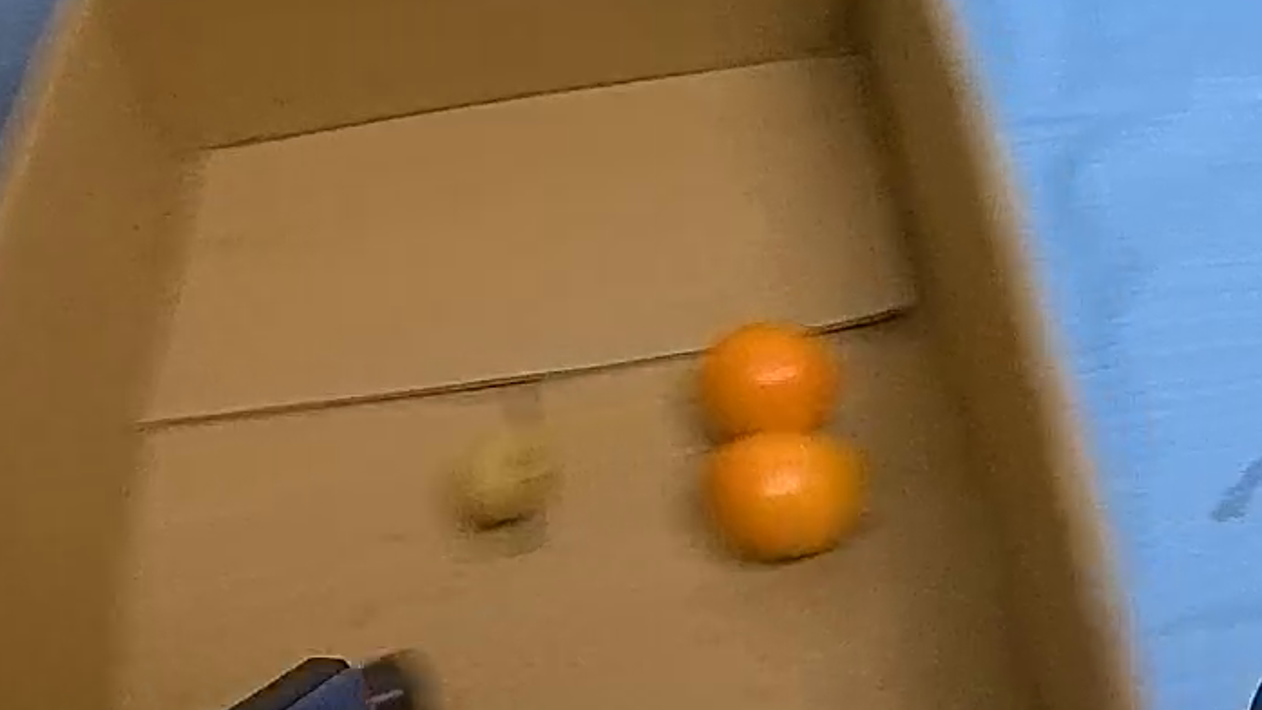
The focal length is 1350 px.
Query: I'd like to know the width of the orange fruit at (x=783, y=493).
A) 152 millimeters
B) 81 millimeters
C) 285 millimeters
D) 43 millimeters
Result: D
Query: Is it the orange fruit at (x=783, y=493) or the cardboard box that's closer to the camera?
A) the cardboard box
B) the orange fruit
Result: B
